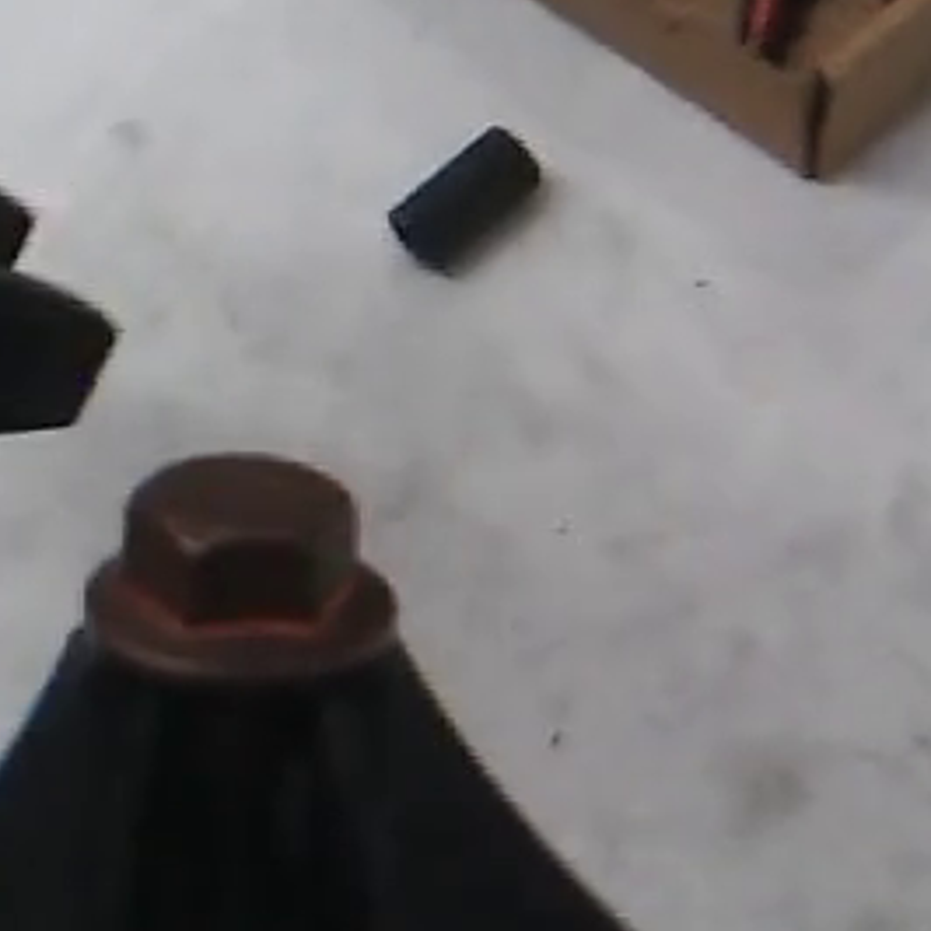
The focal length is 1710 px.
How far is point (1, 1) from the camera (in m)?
0.483
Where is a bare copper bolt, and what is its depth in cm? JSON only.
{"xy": [243, 579], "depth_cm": 11.1}
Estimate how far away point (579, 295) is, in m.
0.387
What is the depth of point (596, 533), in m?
0.357
